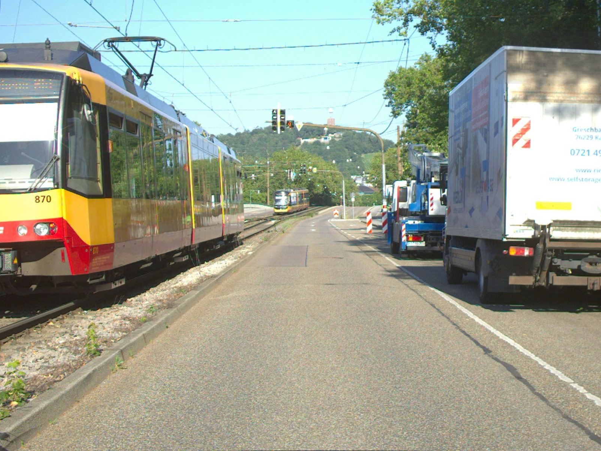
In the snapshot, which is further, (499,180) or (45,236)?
(499,180)

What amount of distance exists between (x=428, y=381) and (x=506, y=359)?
1.98m

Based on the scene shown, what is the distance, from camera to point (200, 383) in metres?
11.1

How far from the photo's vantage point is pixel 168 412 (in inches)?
375

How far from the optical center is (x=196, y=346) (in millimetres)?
13863

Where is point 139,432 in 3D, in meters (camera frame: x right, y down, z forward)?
(-1.08, 1.38, 8.64)

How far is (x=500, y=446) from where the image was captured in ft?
26.9

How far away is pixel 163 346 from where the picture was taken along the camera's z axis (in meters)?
13.8

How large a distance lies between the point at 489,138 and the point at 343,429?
12170mm

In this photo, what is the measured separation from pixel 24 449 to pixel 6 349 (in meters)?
5.86

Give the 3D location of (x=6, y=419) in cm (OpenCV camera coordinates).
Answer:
(-191, 125, 841)

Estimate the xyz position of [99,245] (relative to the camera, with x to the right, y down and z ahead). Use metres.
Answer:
(-2.76, 0.27, 17.69)

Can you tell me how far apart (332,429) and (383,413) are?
2.92 feet

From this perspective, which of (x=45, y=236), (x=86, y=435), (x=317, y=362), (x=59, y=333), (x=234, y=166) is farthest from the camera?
(x=234, y=166)

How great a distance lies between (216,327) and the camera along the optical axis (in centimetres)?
1591

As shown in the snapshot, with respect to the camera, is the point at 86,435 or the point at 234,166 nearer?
the point at 86,435

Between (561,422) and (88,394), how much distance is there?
11.9ft

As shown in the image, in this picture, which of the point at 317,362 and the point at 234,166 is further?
the point at 234,166

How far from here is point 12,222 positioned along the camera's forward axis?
1687 centimetres

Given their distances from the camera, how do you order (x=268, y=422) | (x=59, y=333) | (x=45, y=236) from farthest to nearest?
(x=45, y=236)
(x=59, y=333)
(x=268, y=422)

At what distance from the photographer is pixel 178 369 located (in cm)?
1192

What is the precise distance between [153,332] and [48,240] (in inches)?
141

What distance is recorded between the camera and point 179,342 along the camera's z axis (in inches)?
563
